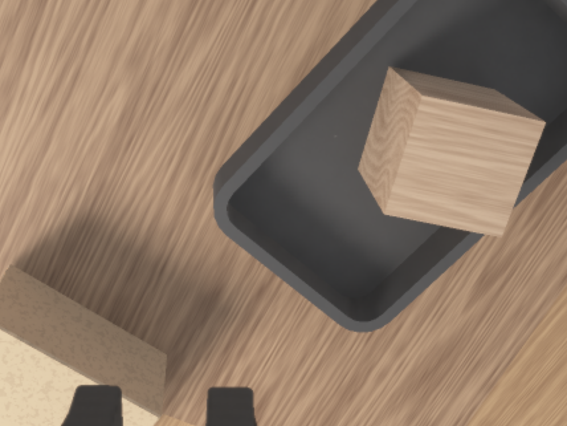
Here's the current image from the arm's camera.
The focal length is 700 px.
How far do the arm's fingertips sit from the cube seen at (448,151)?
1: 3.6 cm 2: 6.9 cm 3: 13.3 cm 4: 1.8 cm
3: 13.3 cm
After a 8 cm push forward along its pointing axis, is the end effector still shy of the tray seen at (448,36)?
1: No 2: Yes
2: Yes
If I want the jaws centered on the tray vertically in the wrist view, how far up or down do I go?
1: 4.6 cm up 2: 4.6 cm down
1: 4.6 cm up
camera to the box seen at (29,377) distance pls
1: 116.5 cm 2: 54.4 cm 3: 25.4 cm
3: 25.4 cm
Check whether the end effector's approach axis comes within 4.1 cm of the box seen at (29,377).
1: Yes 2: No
2: No
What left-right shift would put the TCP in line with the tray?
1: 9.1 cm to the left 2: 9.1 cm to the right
2: 9.1 cm to the right
